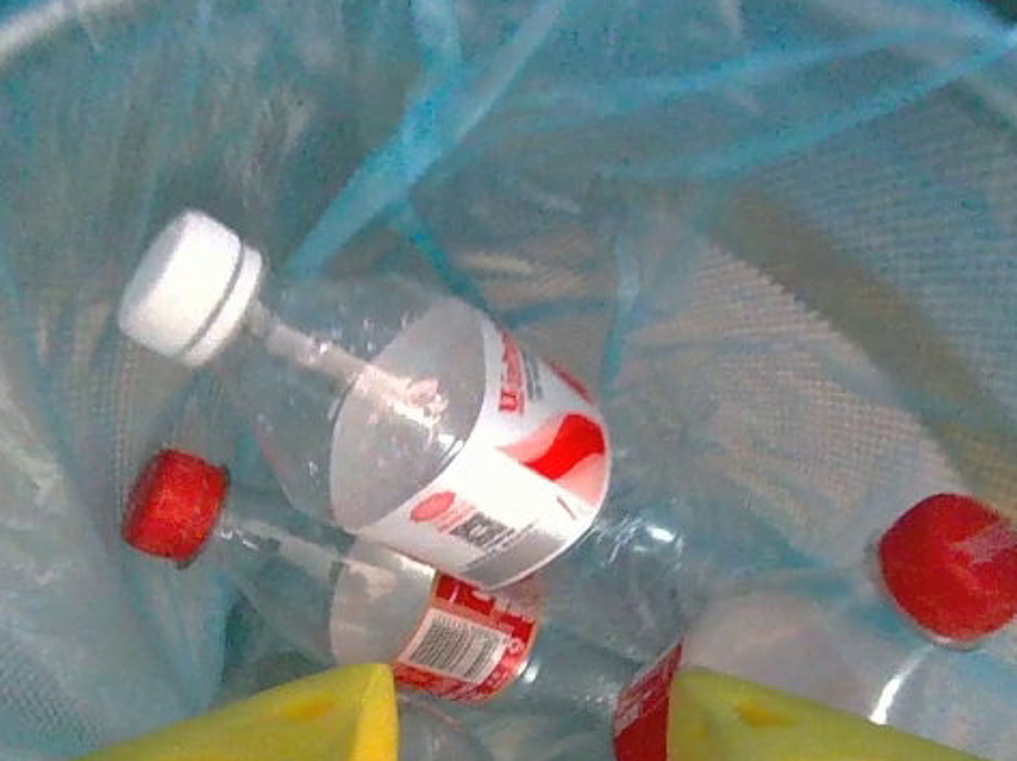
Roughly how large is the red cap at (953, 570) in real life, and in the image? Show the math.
True size ≈ 3.0 cm
Edges: (910, 614), (1004, 520)
Size in pixels = √((1004 − 910)² + (614 − 520)²) = 133 px
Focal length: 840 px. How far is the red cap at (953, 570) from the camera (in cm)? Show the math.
Distance from the camera = focal length × true size / size in pixels = 840 × 3.0 / 133 = 18.9 cm
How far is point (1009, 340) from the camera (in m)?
0.19
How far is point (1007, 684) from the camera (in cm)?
18.7
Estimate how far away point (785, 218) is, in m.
0.22
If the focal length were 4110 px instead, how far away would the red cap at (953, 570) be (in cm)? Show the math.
Distance from the camera = focal length × true size / size in pixels = 4110 × 3.0 / 133 = 92.7 cm
